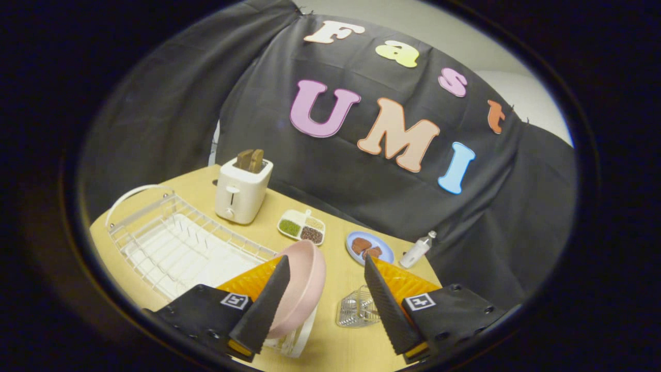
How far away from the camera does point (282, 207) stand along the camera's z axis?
0.63m

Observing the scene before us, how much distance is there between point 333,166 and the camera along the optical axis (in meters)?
0.79

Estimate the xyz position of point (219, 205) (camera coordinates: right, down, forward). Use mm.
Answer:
(-336, 43, 417)

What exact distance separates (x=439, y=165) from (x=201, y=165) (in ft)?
4.27

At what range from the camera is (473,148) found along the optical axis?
678 millimetres

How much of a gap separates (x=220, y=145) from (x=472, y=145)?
56.64 inches

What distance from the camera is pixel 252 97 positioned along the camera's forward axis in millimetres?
676

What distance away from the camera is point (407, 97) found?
64.7cm

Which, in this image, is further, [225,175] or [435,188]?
[435,188]

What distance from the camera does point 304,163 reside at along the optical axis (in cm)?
79.7

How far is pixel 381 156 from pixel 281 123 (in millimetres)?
515

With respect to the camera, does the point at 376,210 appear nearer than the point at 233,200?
No

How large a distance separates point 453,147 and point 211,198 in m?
1.14

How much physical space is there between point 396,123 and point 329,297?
0.82m

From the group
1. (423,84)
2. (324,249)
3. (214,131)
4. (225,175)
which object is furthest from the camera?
(214,131)

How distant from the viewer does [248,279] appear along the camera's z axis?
91 mm

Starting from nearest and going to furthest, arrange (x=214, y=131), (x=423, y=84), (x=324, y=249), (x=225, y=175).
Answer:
(x=225, y=175), (x=324, y=249), (x=423, y=84), (x=214, y=131)

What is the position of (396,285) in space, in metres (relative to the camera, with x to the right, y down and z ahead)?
(0.040, 0.069, 0.089)

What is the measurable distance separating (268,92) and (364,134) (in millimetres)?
549

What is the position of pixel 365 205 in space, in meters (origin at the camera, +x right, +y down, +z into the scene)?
(0.159, 0.077, 0.843)

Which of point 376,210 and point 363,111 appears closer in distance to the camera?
point 363,111

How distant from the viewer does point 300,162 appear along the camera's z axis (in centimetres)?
79.7

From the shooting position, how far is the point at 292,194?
860 mm
